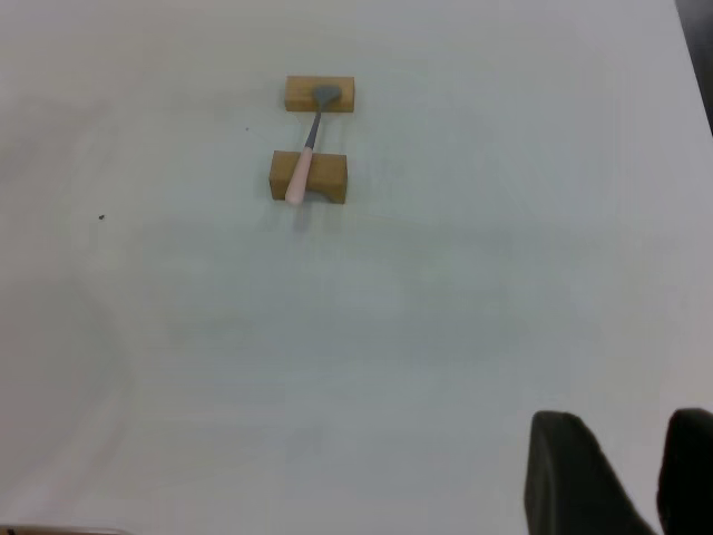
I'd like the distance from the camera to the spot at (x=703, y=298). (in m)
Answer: That's 0.550 meters.
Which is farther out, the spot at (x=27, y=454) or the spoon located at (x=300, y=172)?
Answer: The spoon located at (x=300, y=172) is more distant.
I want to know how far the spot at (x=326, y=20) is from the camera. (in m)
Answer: The spot at (x=326, y=20) sits about 0.711 meters away.
